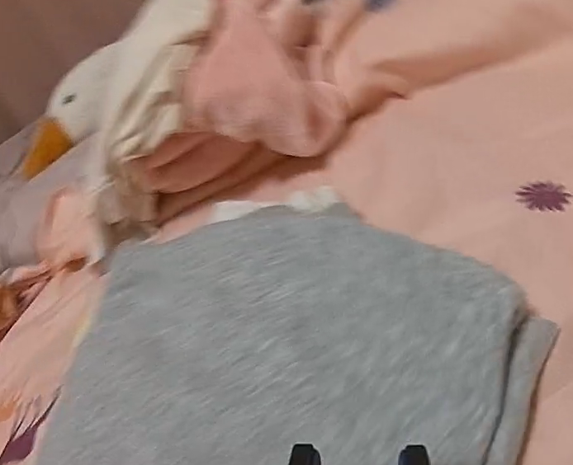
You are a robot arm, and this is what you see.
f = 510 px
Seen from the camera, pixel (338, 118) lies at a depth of 376 mm.
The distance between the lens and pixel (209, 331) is 227 mm.
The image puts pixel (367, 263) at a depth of 200 mm.
